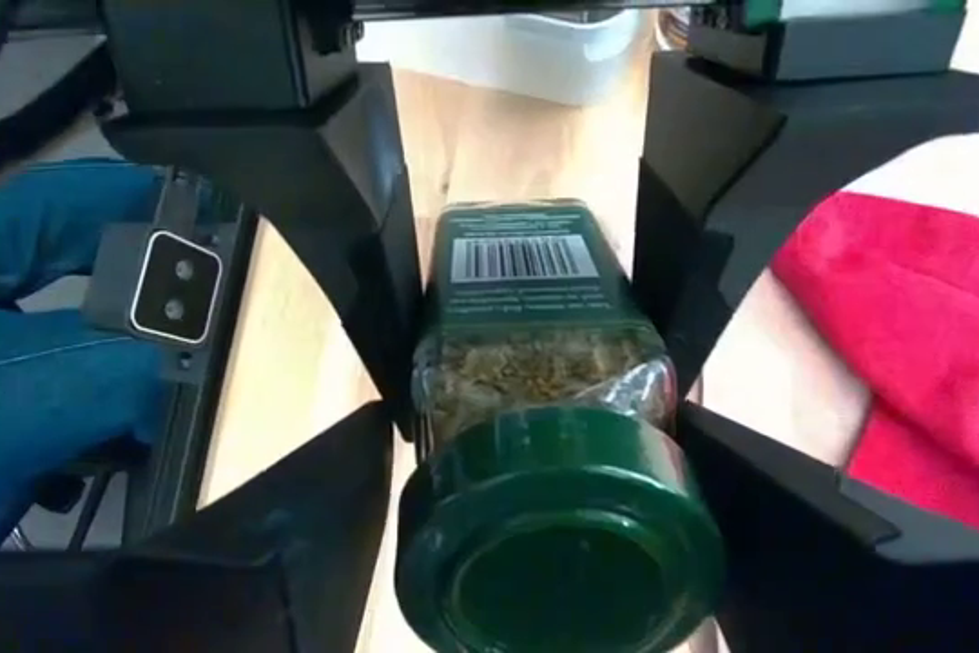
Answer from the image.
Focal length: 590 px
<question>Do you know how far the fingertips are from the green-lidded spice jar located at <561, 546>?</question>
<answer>3.7 centimetres</answer>
